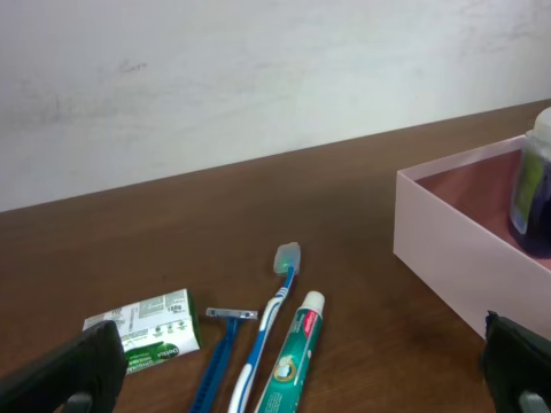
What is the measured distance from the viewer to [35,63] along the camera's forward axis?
19.87 inches

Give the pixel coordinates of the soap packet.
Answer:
(145,328)

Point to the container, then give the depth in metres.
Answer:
(478, 286), 0.260 metres

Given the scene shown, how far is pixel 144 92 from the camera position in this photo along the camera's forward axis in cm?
54.8

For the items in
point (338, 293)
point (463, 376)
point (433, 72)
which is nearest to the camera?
point (463, 376)

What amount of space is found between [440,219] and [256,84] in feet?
1.269

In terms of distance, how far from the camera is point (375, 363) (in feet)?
0.892

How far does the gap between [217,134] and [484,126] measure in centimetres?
46.4

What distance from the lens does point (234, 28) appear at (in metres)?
0.533

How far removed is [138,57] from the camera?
1.726 feet

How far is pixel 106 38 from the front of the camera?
0.507 metres

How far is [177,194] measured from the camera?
1.828 ft

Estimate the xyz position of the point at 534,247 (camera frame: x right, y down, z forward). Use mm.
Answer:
(248, 39, 336)

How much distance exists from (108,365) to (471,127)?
68.9 centimetres

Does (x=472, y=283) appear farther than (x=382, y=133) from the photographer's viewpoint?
No

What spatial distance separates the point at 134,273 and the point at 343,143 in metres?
0.396

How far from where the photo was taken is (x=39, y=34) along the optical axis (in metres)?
0.491

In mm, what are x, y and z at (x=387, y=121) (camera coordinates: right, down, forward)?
(201, -153, 654)

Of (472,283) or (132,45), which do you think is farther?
(132,45)
